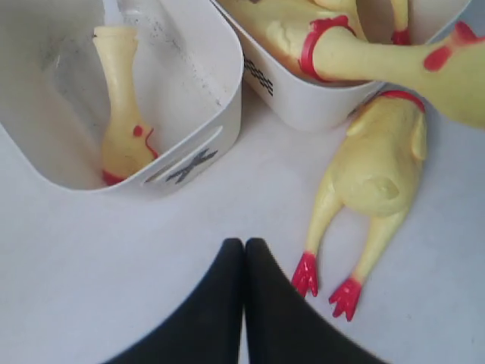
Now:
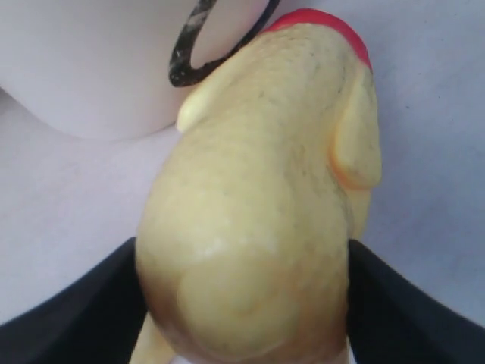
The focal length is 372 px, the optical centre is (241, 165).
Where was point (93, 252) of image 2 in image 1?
[305, 176]
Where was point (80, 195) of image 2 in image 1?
[298, 153]
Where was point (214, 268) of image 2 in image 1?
[373, 177]
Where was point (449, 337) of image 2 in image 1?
on the gripper
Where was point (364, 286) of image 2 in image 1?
on the gripper
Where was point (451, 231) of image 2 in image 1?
[456, 178]
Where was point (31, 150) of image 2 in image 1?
[277, 134]
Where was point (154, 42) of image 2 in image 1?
[350, 108]
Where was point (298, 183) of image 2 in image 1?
[396, 156]
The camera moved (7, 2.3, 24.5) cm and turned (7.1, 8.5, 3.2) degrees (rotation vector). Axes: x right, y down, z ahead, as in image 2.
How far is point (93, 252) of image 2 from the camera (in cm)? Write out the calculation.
Match in image 1: (305, 176)
Lens distortion: small
Corrected for the turn = (305, 176) rotated by (-7.1, -8.5, -3.2) degrees = (251, 220)
Disparity in x = 251 - 93 = 158 px
Pixels from centre = 251 - 241 = 10 px
Depth = (focal length · move right - pixels from centre · move ahead) / disparity = (372 · 7 - 10 · 24.5) / 158 = (2604 - 245) / 158 = 2359 / 158 = 14.9 cm
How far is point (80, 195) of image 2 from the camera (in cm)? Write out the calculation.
Match in image 1: (298, 153)
Lens distortion: small
Corrected for the turn = (298, 153) rotated by (-7.1, -8.5, -3.2) degrees = (243, 198)
Disparity in x = 243 - 80 = 163 px
Pixels from centre = 243 - 241 = 2 px
Depth = (focal length · move right - pixels from centre · move ahead) / disparity = (372 · 7 - 2 · 24.5) / 163 = (2604 - 49) / 163 = 2555 / 163 = 15.7 cm
